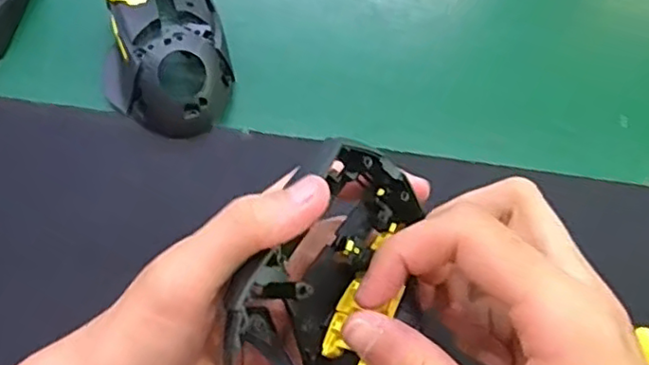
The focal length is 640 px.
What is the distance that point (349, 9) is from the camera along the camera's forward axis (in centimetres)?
42.1

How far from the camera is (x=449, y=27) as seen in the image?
1.395ft

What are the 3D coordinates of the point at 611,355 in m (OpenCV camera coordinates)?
(0.081, 0.050, 0.198)

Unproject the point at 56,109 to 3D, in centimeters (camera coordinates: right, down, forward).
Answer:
(-16.1, -4.4, 36.2)

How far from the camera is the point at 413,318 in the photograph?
251mm

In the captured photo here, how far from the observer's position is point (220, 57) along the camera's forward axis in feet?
1.183

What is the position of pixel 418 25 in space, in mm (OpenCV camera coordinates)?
(57, -102, 421)

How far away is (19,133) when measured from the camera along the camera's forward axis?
35.5 centimetres

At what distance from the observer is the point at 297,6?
416 mm

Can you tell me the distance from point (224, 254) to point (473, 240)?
0.081 m

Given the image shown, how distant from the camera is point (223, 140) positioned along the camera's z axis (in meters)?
0.358

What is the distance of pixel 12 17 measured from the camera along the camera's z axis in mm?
384

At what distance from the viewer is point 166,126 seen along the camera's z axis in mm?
352
